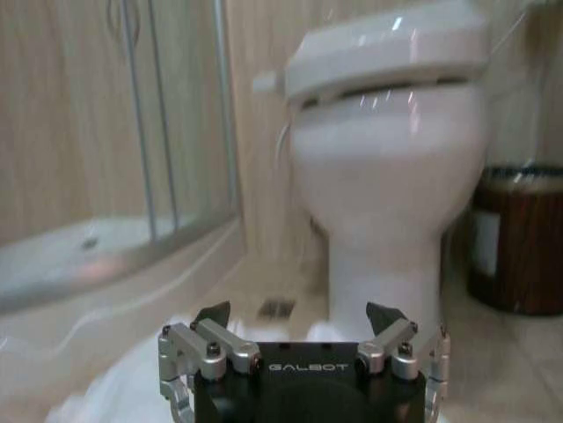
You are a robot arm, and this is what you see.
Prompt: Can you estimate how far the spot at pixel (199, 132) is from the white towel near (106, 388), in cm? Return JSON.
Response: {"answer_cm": 88.4}

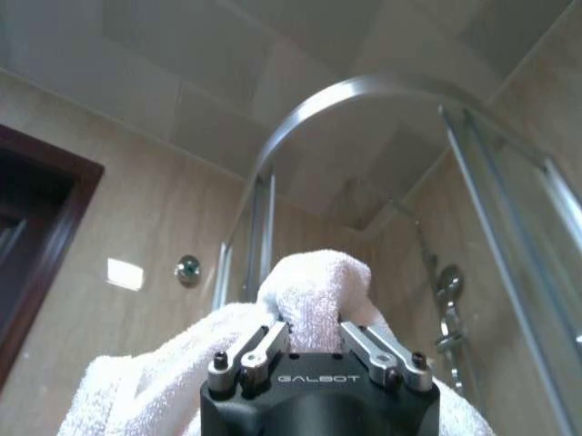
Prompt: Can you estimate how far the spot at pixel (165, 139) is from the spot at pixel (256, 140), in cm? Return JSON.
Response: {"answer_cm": 47.9}

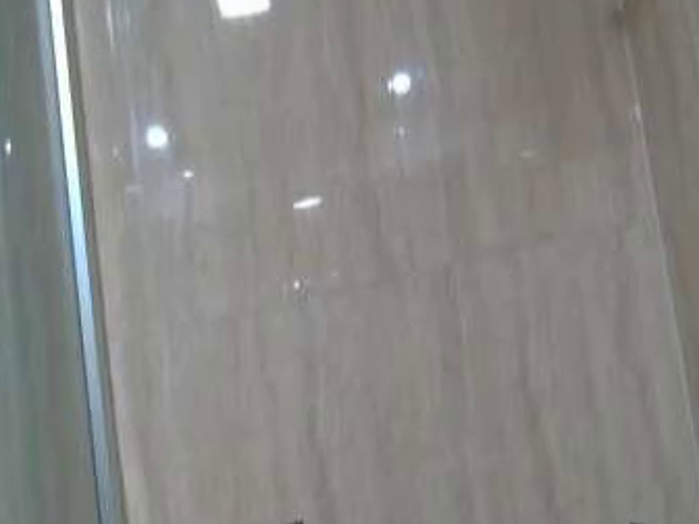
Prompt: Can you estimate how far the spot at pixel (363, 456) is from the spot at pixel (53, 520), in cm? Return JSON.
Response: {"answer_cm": 56.1}

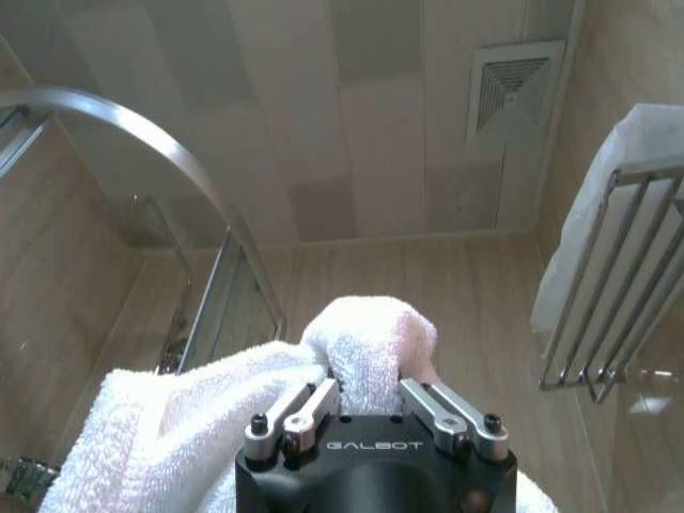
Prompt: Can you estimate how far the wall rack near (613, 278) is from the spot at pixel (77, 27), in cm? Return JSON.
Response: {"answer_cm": 172.6}

